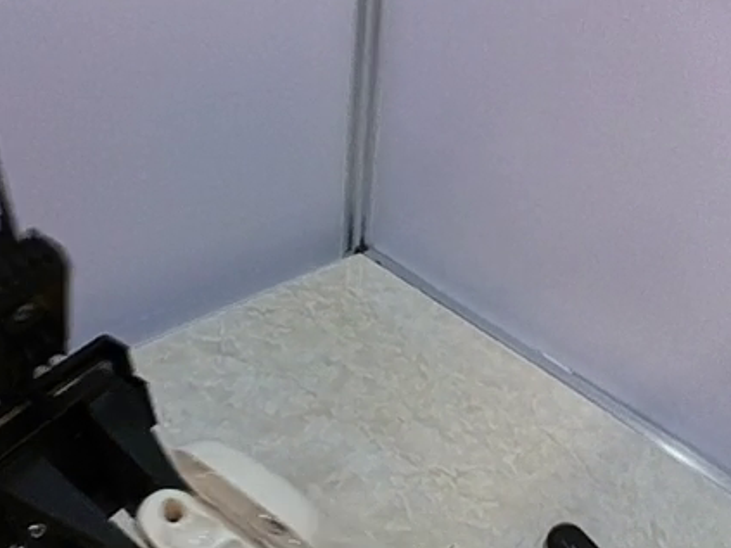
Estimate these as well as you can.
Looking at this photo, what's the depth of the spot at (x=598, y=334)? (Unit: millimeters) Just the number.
680
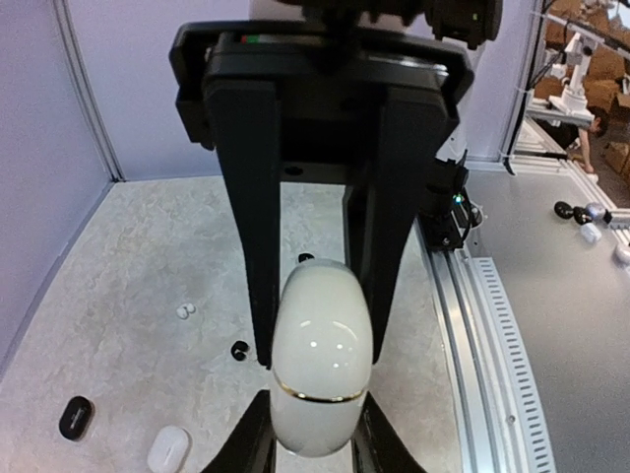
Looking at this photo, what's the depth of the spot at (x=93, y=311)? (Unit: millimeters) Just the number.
475
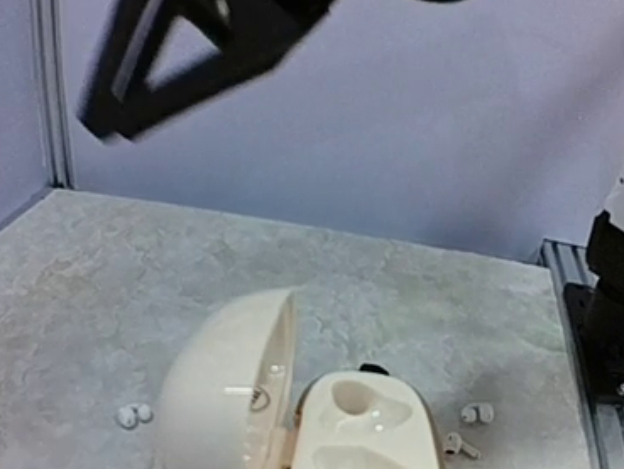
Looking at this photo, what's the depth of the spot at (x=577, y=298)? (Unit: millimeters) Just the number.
614
